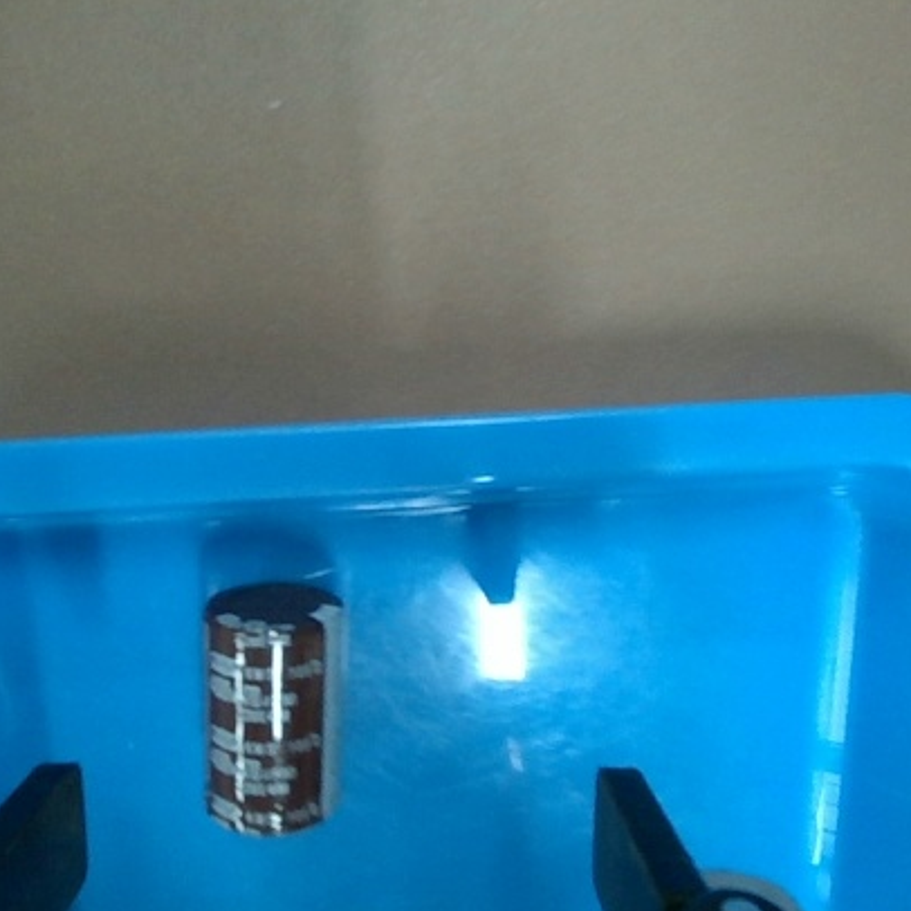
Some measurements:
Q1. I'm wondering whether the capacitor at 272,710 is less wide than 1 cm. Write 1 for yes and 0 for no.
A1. 0

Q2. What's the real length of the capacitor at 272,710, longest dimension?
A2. 5.3 cm

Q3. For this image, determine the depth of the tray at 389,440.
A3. 16.1 cm

